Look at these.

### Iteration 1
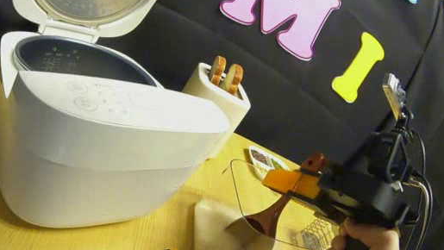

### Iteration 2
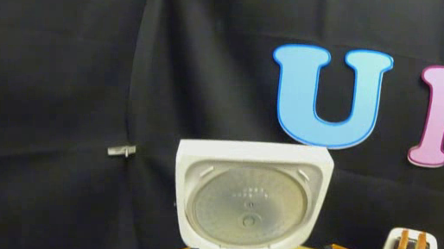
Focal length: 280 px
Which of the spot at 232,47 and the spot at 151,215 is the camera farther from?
The spot at 151,215 sits farther back.

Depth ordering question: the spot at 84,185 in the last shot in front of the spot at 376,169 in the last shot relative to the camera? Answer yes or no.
No.

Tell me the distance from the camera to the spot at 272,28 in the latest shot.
It's about 769 mm away.

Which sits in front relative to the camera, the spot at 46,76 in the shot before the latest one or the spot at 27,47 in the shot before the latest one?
The nearer one is the spot at 46,76 in the shot before the latest one.

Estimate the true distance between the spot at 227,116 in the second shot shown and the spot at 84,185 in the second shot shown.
Best guess: 559 mm.

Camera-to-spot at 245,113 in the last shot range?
About 825 mm.

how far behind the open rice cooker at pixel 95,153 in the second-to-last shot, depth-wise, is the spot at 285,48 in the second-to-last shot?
My estimate is 679 mm.

